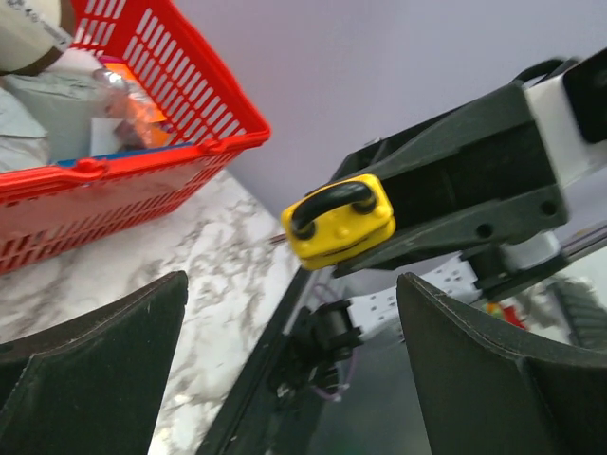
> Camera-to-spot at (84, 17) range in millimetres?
approx. 529 mm
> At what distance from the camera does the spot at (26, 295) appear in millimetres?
approx. 435 mm
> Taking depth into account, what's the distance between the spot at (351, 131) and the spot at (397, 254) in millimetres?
approx. 608 mm
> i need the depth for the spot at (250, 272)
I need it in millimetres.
approx. 709 mm
